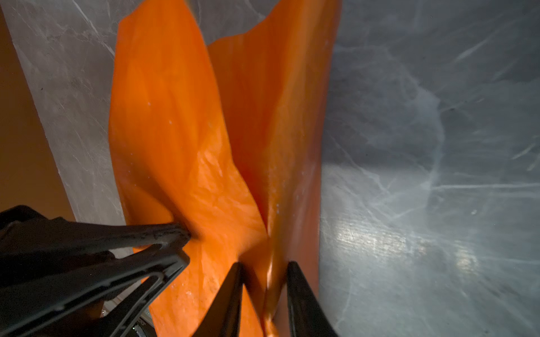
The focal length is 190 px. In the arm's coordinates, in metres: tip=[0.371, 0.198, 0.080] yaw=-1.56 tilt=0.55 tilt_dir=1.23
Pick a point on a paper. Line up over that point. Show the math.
Paper: at (175, 131)
Spot straight below the gripper: (265, 272)
Error right in the picture ≈ -0.045 m
Error up in the picture ≈ 0.063 m
Picture right, in the arm's axes = (cos(yaw), sin(yaw)) = (cos(-1.56), sin(-1.56)) = (0.011, -1.000)
Picture up, in the arm's axes = (-sin(yaw), cos(yaw)) = (1.000, 0.011)
Move = error right × picture right + error up × picture up = -0.045 × (0.011, -1.000) + 0.063 × (1.000, 0.011) = (0.063, 0.046) m
New position = tip + move = (0.371, 0.198) + (0.063, 0.046) = (0.434, 0.244) m
Length of the move = √(0.063² + 0.046²) = 0.078 m
Lined up to begin with (within 0.02 m)? 0.078 ≥ 0.02, so no
